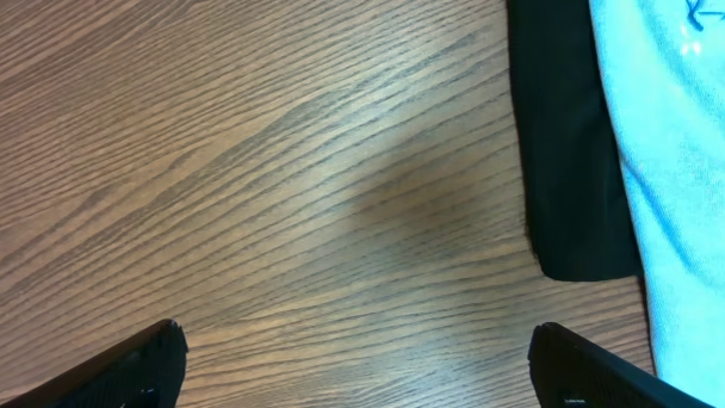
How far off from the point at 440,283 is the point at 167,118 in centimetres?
20.8

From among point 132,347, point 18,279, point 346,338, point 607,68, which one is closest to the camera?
point 132,347

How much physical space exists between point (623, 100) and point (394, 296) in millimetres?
172

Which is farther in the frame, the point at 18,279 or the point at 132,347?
the point at 18,279

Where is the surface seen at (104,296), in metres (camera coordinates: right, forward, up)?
(-0.191, 0.281, -0.068)

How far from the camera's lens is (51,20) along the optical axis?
0.251m

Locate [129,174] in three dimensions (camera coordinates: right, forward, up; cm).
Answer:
(-16.1, 26.3, 2.0)

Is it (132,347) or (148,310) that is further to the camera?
(148,310)

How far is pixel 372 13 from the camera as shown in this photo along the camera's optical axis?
22.6 cm

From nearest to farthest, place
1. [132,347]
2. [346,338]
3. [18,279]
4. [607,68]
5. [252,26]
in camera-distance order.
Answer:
[132,347]
[607,68]
[252,26]
[346,338]
[18,279]

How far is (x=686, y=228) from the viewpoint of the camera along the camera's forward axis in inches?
8.34

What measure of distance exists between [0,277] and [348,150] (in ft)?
0.944

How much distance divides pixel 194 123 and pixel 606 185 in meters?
0.253

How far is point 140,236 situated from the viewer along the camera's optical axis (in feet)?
0.884

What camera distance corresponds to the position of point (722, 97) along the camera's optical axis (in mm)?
202

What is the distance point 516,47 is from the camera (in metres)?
0.215

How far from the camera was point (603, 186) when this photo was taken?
0.218 metres

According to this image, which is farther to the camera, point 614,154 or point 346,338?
point 346,338

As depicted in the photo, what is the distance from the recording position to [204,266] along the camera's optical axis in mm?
267

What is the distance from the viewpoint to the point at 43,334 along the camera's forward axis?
0.964 ft

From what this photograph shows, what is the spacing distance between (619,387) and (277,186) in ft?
0.704

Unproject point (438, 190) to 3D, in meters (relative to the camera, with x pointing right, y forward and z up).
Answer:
(0.046, 0.239, 0.008)

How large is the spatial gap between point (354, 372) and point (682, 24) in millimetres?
277
